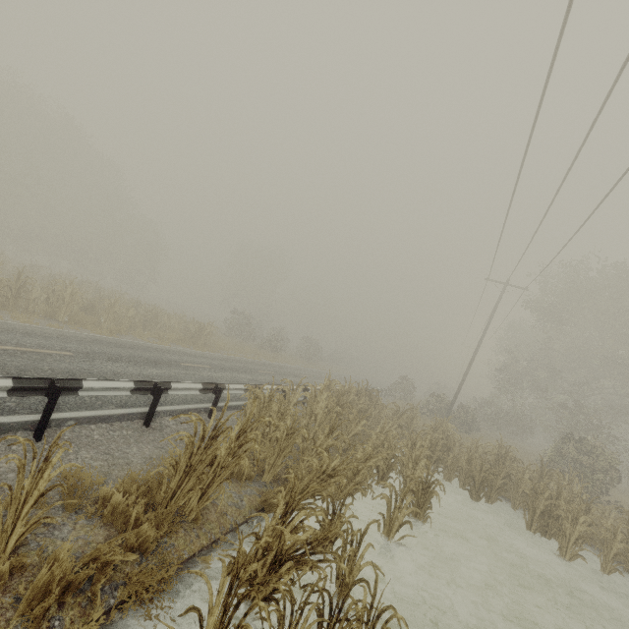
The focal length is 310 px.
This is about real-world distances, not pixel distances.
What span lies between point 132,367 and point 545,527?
13.3 meters

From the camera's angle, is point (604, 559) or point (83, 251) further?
point (83, 251)

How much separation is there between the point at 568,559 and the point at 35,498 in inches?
462

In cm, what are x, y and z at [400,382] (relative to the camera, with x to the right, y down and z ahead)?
(893, 709, 3266)

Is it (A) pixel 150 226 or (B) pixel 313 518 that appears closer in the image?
(B) pixel 313 518

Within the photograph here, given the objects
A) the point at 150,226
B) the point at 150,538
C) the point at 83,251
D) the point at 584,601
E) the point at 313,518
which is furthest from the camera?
the point at 150,226

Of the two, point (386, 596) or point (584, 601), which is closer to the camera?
point (386, 596)

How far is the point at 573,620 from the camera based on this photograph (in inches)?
256

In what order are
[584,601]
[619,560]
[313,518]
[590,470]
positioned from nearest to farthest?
[313,518] → [584,601] → [619,560] → [590,470]

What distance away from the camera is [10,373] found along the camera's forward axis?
636cm

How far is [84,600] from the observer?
9.82 ft

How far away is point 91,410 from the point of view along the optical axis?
626 cm

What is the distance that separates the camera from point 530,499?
9.54 m

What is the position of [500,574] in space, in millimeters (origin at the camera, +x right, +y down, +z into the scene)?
(4351, 6073, 7348)

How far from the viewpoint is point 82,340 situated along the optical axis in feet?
36.1

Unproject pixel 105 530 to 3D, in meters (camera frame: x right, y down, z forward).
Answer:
(-2.49, 2.57, 3.74)

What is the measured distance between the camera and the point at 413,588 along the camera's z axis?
5.91 meters

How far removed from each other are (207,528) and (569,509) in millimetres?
9588
